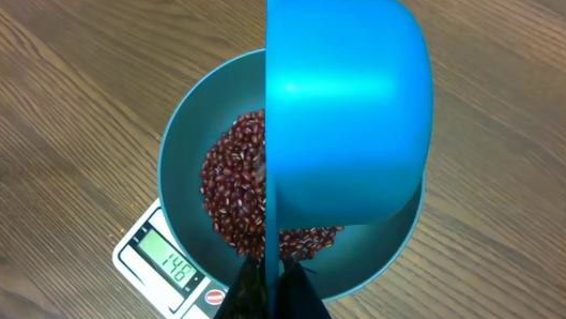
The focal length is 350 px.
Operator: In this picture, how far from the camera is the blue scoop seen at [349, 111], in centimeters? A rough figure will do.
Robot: Roughly 8 cm from the viewpoint.
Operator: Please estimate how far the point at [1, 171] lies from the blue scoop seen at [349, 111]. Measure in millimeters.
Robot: The distance is about 363 mm.
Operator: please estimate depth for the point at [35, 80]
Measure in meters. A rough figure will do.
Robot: Around 0.34 m.
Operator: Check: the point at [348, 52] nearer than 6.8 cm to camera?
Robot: nope
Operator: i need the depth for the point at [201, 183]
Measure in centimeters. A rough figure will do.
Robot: Looks like 26 cm.
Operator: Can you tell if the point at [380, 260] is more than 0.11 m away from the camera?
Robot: yep
